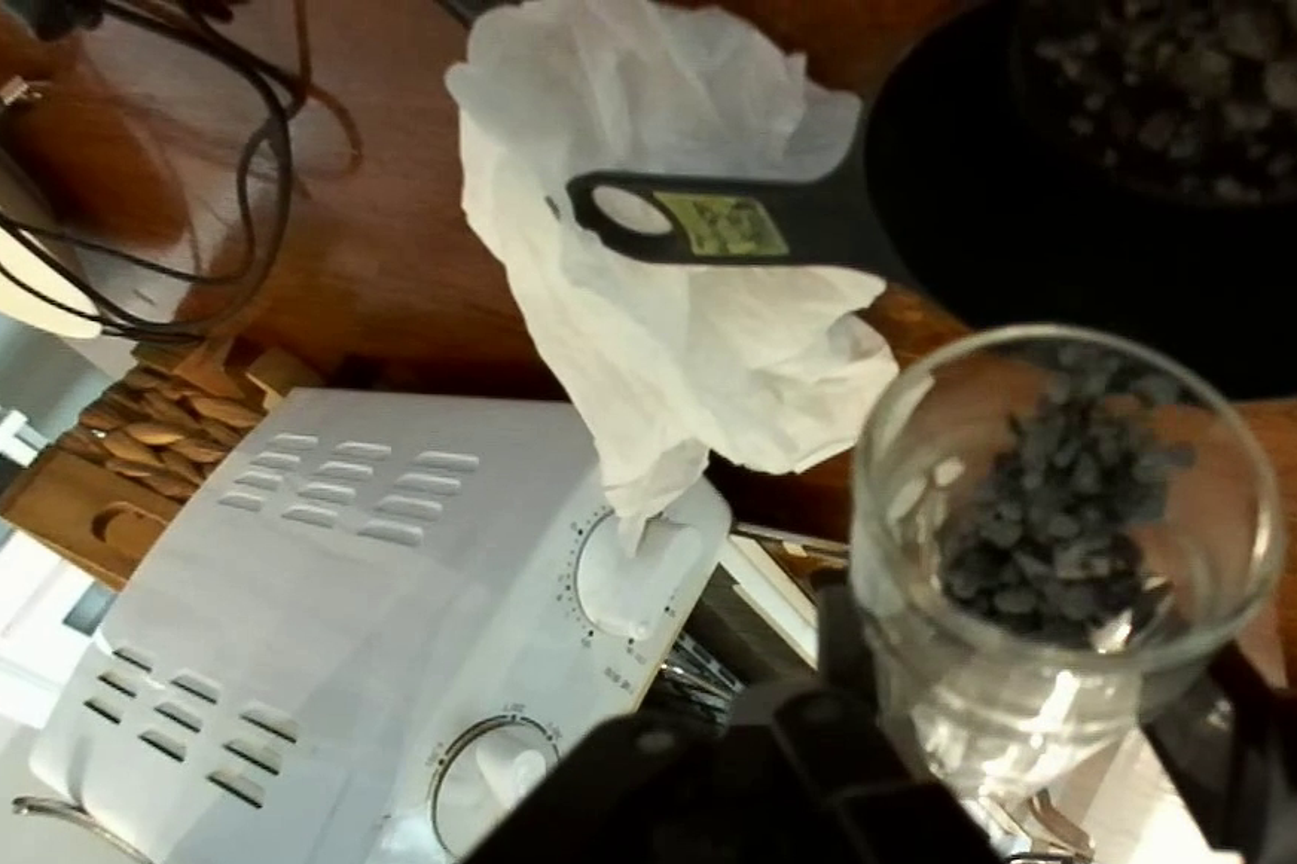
> Taking x to grow rightward, would the offset dx = x_object - x_centre for the black pot at column 1294, row 295 be negative or positive?
Positive
> If the photo were read like a map with north at the top, which of the white tissue or the handle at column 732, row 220 would be further south?
The white tissue
> Reading the image line by line, starting at the top like a page of text, which of the cup or the handle comes earlier?
The handle
> Someone sees this photo directly on a screen. Which half, left or right, should they look at to find the part of the black pot at column 1294, row 295?
Right
> Suppose someone insists the cup is not closer to the camera than the white tissue. Are they wrong or right?
Wrong
> If only the right half of the picture were kept, would the cup be cropped out?
No
